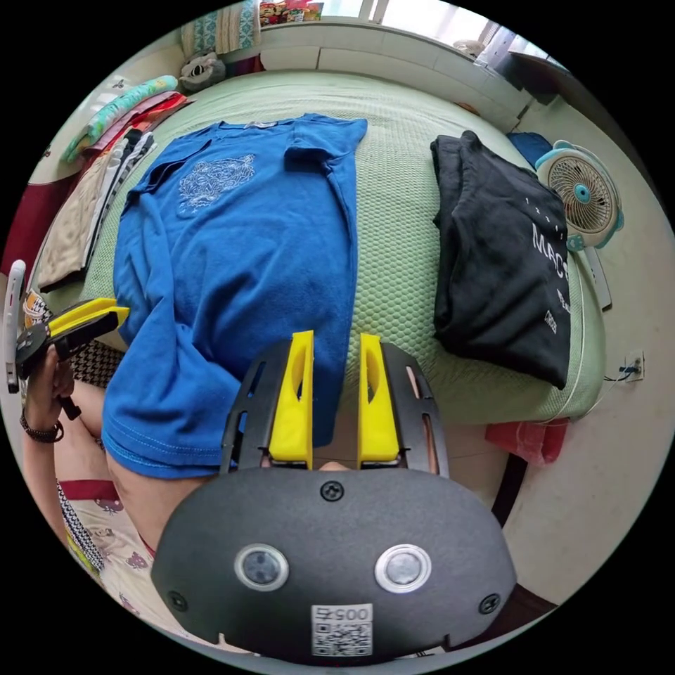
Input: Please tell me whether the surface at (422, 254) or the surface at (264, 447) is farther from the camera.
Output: The surface at (422, 254).
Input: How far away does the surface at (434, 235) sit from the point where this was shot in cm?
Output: 21.0 centimeters.
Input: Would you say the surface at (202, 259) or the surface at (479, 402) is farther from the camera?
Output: The surface at (479, 402).
